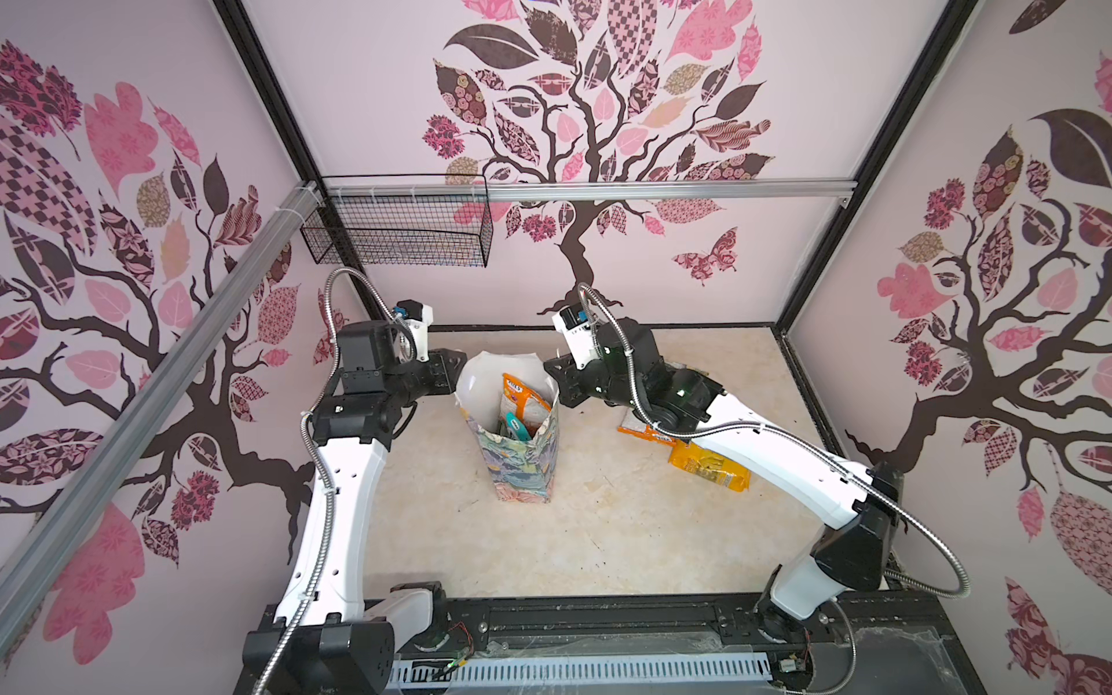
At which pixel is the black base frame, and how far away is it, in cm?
(909, 642), 74.1 cm
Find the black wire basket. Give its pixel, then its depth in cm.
(436, 233), 81.9 cm
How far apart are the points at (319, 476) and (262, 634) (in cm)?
13.9
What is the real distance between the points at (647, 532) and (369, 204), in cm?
92.9
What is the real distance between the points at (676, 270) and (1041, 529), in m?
0.834
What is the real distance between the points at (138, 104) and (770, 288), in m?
1.334
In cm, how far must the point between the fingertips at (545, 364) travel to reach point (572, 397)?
10.8
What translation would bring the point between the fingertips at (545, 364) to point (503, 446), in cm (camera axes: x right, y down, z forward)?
-7.2, 14.1, 0.4
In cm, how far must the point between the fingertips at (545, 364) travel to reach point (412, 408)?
22.2
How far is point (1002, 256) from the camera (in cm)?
65.5
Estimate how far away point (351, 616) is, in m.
0.399
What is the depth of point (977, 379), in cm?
70.2
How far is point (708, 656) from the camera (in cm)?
72.9
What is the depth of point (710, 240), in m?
1.086
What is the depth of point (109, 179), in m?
0.513
